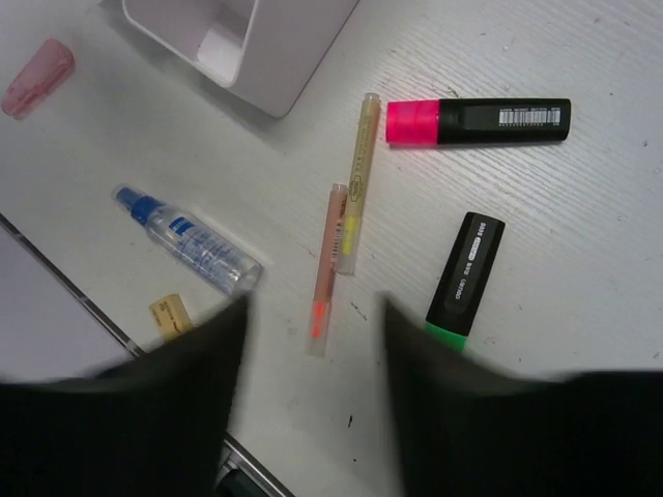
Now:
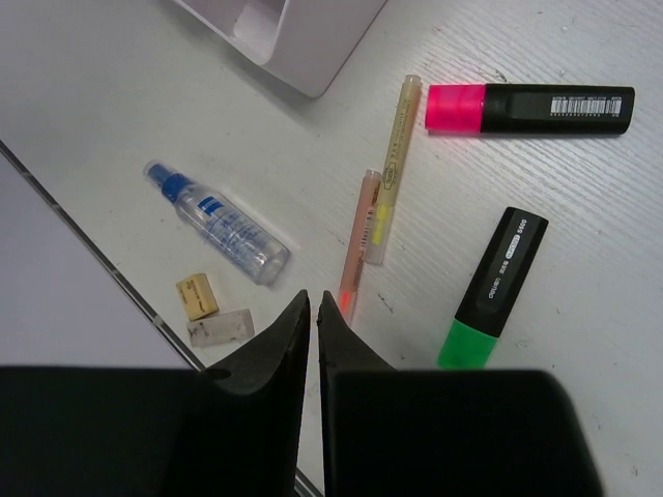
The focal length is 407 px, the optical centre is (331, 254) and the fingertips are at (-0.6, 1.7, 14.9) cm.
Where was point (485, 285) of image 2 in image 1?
[451, 286]
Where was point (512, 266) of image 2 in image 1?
[475, 267]
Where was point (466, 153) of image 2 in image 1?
[425, 164]
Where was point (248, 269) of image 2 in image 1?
[222, 286]
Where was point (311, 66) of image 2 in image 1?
[275, 87]
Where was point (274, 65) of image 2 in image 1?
[238, 87]
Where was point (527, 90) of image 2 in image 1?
[477, 104]
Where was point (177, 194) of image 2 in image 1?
[147, 216]
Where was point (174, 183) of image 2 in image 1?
[143, 206]
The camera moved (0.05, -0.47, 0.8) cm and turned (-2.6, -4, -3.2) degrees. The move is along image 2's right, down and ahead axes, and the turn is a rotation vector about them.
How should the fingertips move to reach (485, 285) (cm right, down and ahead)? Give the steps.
Match in image 1: (451, 286)
Lens distortion: small
Without the rotation = (451, 286) rotated by (2.6, 4, 3.2) degrees = (481, 276)
Parallax in y = 276 - 285 = -9 px, too small to triangulate
Depth ≈ 23.4 cm
Right of the camera = (x - centre x) * depth / focal length = (485 - 331) * 23.4 / 407 = 8.9 cm
Down from the camera = (y - centre y) * depth / focal length = (285 - 254) * 23.4 / 407 = 1.8 cm
From the fingertips = (right, down, depth) - fingertips = (8.9, 1.8, 23.4) - (-0.6, 1.7, 14.9) = (9.5, 0.1, 8.5) cm
Is that point where the fingertips would close? no
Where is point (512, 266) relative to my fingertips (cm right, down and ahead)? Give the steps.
Match in image 1: (475, 267)
Lens distortion: small
Without the rotation = (475, 267) rotated by (2.6, 4, 3.2) degrees = (507, 258)
Parallax in y = 258 - 266 = -8 px, too small to triangulate
Depth ≈ 22.9 cm
Right of the camera = (x - centre x) * depth / focal length = (512 - 331) * 22.9 / 407 = 10.2 cm
Down from the camera = (y - centre y) * depth / focal length = (266 - 254) * 22.9 / 407 = 0.7 cm
From the fingertips = (right, down, depth) - fingertips = (10.2, 0.7, 22.9) - (-0.6, 1.7, 14.9) = (10.8, -1.0, 8.0) cm
Is that point where the fingertips would close? no
